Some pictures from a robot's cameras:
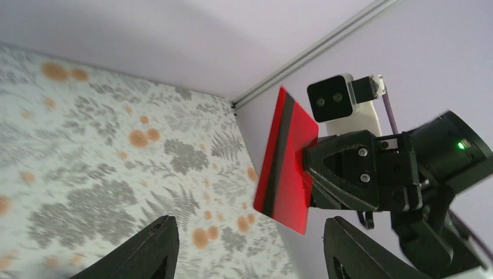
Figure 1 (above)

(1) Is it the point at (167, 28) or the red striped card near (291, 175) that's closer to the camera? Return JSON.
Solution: {"result": "red striped card near (291, 175)"}
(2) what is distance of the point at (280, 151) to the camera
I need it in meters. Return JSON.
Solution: {"result_m": 0.155}
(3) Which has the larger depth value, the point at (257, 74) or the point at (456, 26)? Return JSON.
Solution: {"result": "point at (257, 74)"}
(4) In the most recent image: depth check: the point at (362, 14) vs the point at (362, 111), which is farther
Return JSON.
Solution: {"result": "point at (362, 14)"}
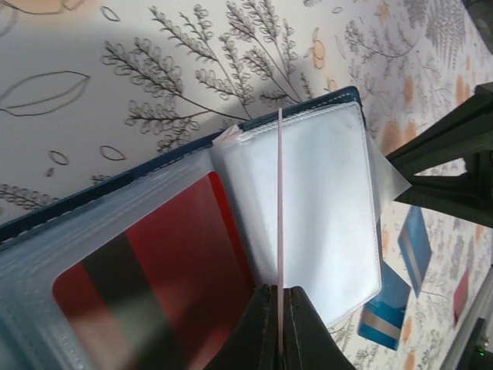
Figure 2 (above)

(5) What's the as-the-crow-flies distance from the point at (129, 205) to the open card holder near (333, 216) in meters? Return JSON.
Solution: {"result_m": 0.082}
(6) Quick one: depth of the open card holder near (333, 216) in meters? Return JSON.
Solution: {"result_m": 0.135}
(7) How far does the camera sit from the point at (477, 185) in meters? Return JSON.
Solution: {"result_m": 0.181}
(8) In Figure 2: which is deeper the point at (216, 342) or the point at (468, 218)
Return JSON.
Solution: {"result": "point at (468, 218)"}
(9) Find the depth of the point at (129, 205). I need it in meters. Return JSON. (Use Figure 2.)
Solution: {"result_m": 0.086}
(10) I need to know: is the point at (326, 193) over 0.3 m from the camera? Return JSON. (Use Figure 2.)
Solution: {"result": false}
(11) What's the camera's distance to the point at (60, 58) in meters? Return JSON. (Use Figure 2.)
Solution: {"result_m": 0.084}
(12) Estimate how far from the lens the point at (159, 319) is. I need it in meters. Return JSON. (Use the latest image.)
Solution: {"result_m": 0.091}
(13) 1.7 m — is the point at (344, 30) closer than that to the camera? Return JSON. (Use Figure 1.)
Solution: {"result": true}
